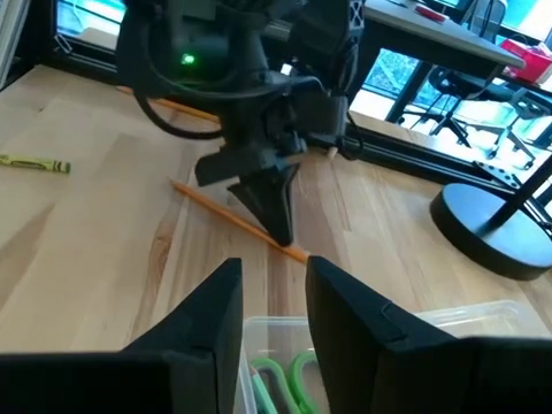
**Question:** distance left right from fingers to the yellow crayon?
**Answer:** left by 18.5 centimeters

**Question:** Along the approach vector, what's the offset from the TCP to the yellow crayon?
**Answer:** 23.8 centimeters

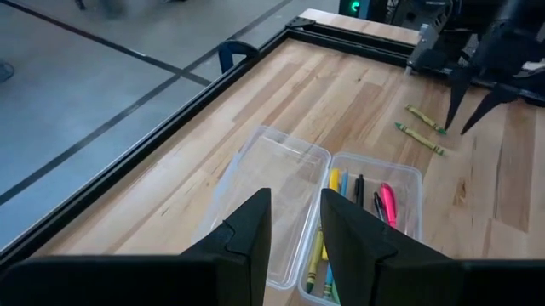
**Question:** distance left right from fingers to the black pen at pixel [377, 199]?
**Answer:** right by 14.1 centimeters

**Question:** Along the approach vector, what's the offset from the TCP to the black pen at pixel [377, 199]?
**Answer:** 26.3 centimeters

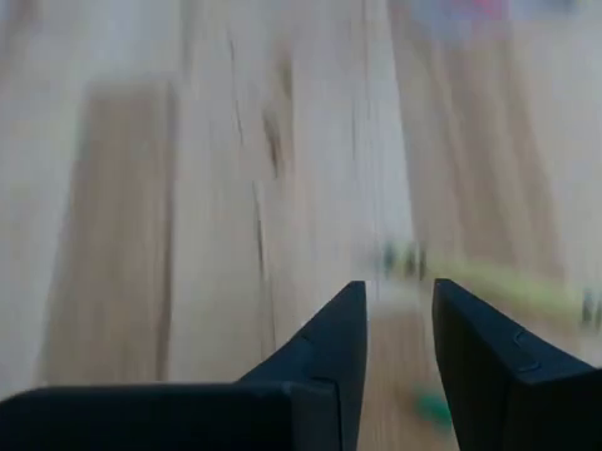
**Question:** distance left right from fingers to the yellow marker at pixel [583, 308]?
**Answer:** right by 6.7 centimeters

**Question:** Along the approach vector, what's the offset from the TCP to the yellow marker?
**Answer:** 2.6 centimeters

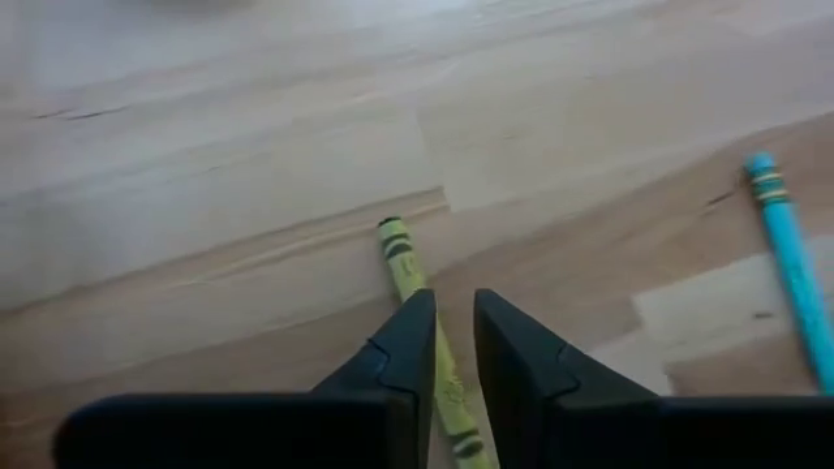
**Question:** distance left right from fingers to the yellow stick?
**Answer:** left by 1.8 centimeters

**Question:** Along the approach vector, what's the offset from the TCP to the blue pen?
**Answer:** 4.5 centimeters

